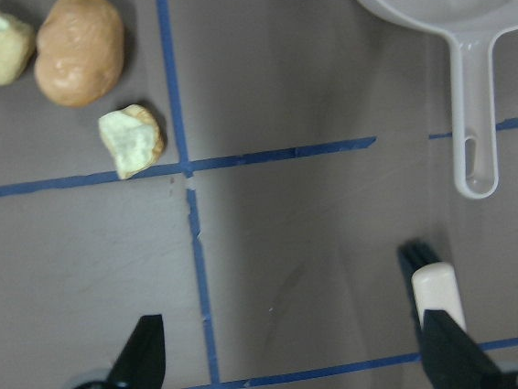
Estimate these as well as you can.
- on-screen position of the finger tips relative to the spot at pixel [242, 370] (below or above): above
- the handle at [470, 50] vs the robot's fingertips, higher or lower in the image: higher
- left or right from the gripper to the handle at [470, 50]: right
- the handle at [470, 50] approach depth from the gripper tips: 20.1 cm
